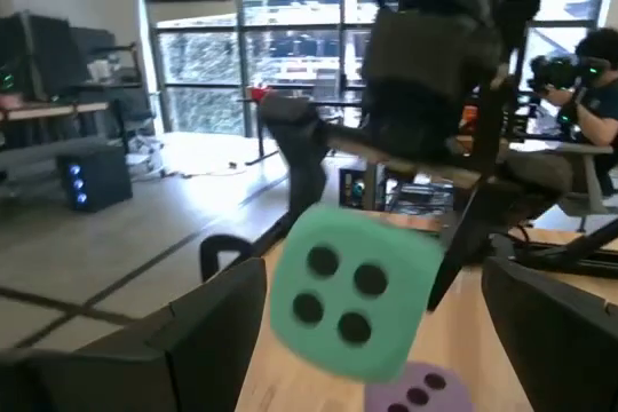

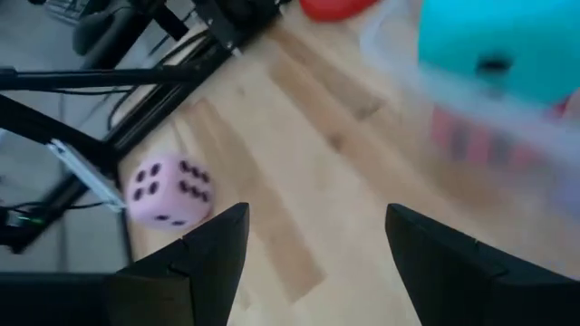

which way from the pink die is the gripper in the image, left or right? right
